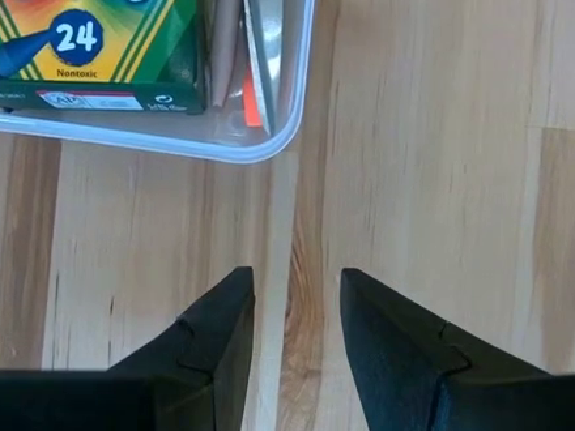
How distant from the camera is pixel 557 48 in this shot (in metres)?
0.172

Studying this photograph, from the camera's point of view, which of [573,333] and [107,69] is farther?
[573,333]

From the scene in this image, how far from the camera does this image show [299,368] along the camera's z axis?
0.528 ft

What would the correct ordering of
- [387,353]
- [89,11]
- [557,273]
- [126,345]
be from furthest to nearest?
[557,273], [126,345], [89,11], [387,353]

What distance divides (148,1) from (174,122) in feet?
0.134

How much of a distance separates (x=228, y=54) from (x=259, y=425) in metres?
0.136

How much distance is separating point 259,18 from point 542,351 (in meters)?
0.168

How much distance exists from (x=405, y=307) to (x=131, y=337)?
11.0cm

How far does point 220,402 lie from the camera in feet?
0.196

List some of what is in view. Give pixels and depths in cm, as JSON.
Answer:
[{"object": "thin pale stick", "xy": [225, 48], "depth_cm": 14.2}, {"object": "yellow-green crayon box", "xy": [80, 35], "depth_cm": 11.9}]

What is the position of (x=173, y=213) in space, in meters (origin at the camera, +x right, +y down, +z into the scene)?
(-0.042, -0.001, 0.154)

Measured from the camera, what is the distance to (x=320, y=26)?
6.29 inches

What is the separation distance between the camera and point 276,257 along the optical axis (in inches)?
6.24

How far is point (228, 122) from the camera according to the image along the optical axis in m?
0.152

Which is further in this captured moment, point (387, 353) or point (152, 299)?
point (152, 299)

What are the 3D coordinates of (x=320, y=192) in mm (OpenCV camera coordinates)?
(12, -9, 160)

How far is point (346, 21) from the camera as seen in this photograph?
16.1 centimetres

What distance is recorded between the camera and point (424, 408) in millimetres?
65
